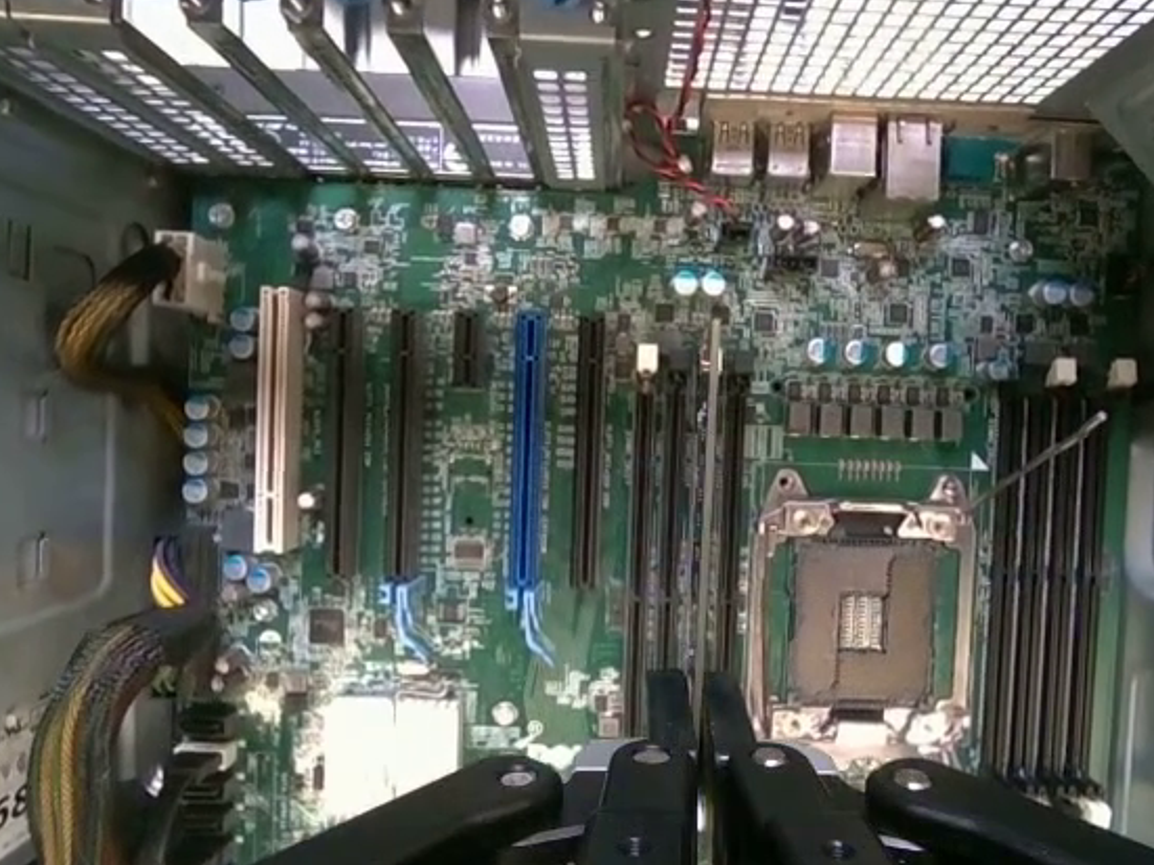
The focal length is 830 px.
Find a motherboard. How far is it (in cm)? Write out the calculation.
Position in the image: (535, 449)
Edge pixels: (189, 524), (1121, 469)
Span in pixels = sqrt((1121 - 189)^2 + (524 - 469)^2) = 934 px
True span ≈ 31.9 cm
Depth = focal length * true span / span in pixels = 830 * 31.9 / 934 = 28.3 cm
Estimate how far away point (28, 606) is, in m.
0.215
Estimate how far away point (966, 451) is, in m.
0.281
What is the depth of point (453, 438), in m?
0.279
